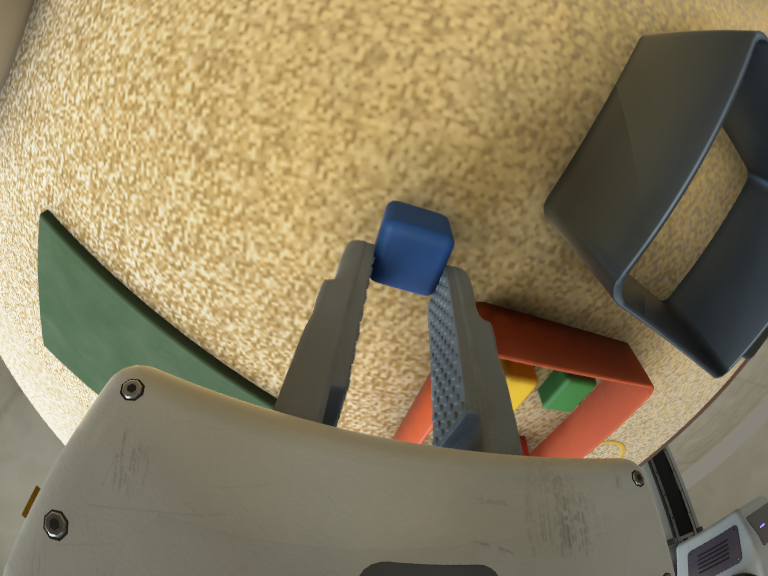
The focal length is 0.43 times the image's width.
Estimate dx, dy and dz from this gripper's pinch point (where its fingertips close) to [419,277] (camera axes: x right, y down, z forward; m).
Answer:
(0.005, 0.008, -0.019)

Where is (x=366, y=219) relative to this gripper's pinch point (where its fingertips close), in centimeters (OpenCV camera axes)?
(-1.7, -2.1, 1.4)

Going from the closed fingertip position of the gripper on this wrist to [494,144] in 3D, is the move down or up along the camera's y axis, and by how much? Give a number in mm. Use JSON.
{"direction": "up", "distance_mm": 52}

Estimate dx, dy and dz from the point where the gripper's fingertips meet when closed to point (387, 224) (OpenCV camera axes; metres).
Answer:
(-0.007, -0.011, -0.029)

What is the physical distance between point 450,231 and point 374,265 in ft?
0.104

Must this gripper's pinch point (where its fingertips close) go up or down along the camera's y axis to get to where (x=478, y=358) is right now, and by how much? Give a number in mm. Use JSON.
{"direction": "down", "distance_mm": 31}

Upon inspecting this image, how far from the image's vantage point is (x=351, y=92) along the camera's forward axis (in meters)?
0.126

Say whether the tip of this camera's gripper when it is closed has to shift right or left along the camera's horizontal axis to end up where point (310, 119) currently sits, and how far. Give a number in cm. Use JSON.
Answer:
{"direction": "left", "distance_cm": 4.2}

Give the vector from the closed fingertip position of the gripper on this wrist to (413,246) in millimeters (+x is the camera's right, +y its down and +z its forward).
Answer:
(2, -3, -26)

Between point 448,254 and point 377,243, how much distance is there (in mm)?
27

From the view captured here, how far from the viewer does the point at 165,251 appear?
0.581ft

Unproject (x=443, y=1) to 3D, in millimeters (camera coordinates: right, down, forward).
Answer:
(25, -119, 101)

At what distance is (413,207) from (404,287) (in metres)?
0.033

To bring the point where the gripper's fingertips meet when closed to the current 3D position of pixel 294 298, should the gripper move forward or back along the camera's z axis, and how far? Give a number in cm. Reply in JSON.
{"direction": "forward", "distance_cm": 4.3}

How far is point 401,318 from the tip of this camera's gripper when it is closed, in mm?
54

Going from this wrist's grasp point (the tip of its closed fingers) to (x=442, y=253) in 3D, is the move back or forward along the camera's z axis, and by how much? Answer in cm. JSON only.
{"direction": "back", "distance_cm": 2.6}

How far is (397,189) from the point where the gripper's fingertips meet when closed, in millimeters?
34

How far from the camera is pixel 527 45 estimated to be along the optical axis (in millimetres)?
107

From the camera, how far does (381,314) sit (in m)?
0.191

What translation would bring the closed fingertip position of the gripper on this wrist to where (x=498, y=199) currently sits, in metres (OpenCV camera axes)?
(0.046, -0.030, 0.003)
